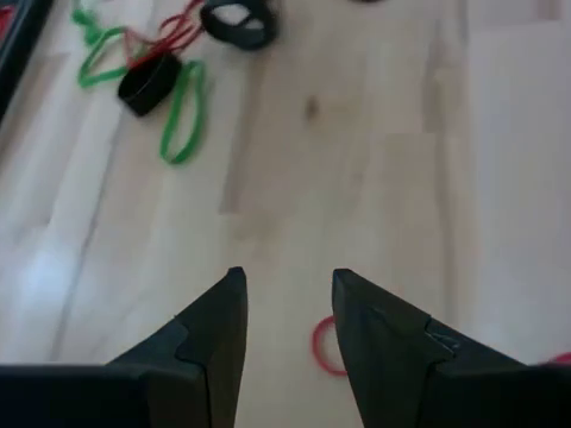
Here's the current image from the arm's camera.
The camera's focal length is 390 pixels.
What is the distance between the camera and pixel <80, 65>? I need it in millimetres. Approximately 312 millimetres.
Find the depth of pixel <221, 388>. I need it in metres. Approximately 0.069 metres.
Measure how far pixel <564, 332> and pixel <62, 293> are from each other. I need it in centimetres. Estimated: 25.7 centimetres.
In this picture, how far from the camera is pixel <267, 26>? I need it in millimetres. Looks like 248 millimetres.
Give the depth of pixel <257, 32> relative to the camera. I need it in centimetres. About 24.9 centimetres from the camera.
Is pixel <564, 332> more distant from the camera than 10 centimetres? Yes
